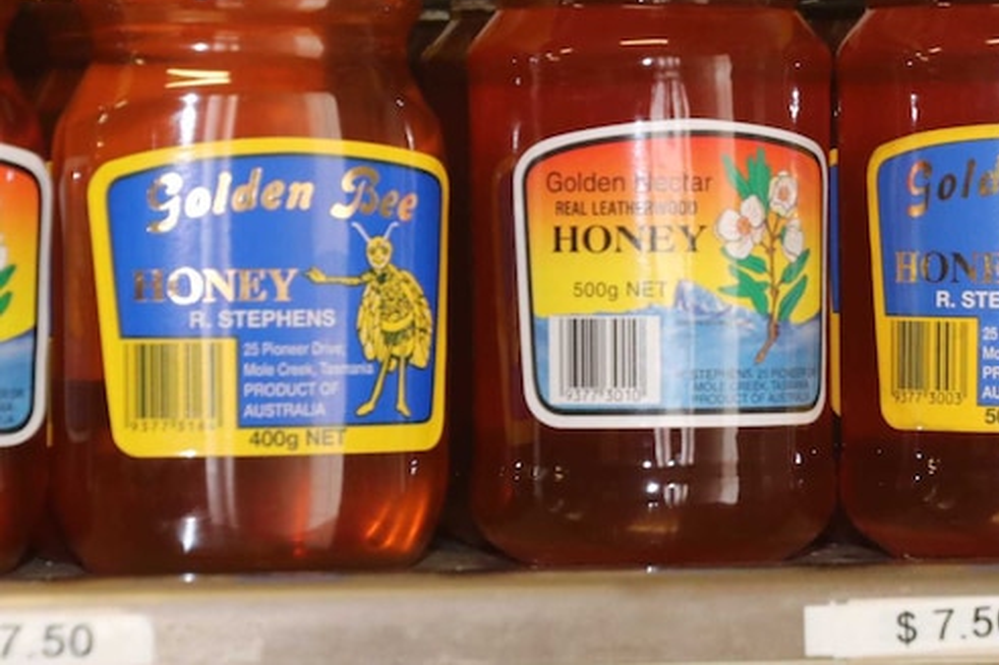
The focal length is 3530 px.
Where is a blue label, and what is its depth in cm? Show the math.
Location: (271, 297)
Endpoints: (104, 289), (442, 306)
Apparent size = √((442 - 104)² + (306 - 289)²) = 338 px
Actual size ≈ 6.4 cm
Distance from the camera = focal length × actual size / apparent size = 3530 × 6.4 / 338 = 66.8 cm
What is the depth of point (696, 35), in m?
0.685
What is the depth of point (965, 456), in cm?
68.2
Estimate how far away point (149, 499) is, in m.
0.668
